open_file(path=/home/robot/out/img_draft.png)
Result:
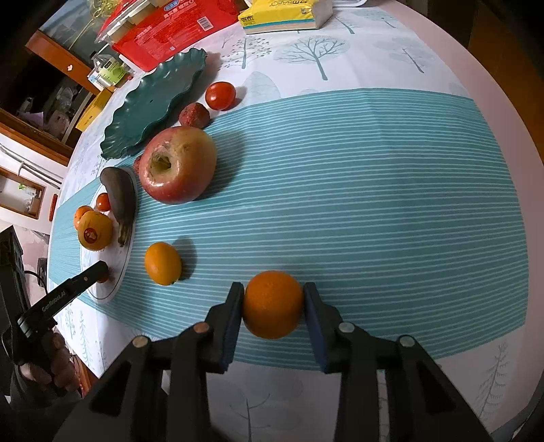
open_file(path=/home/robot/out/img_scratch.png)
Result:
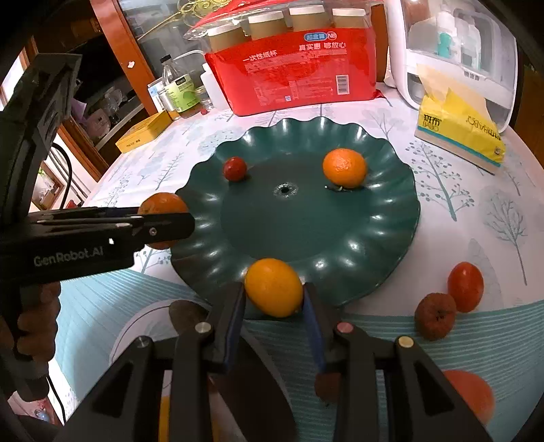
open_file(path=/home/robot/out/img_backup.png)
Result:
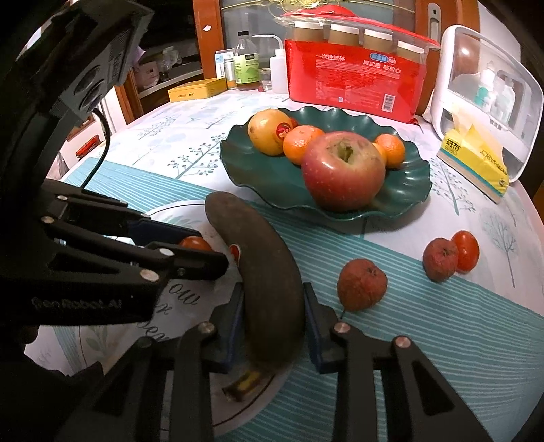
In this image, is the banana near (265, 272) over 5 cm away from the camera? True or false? true
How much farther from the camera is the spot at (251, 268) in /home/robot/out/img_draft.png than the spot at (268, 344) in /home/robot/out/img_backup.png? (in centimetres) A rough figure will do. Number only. 6
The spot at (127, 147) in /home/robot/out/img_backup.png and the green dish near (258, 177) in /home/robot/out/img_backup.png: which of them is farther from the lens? spot at (127, 147) in /home/robot/out/img_backup.png
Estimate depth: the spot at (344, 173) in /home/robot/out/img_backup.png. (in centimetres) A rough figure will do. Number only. 13
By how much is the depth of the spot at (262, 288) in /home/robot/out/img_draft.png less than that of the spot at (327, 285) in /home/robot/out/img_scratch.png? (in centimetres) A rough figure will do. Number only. 3
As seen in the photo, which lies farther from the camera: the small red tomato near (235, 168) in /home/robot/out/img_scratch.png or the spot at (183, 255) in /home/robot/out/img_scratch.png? small red tomato near (235, 168) in /home/robot/out/img_scratch.png
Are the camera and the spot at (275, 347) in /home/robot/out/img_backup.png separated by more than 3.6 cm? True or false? true
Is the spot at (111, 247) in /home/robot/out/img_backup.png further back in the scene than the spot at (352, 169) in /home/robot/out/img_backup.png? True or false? false
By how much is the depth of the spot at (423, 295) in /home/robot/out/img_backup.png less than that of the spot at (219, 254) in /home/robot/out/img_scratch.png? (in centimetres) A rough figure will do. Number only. 6
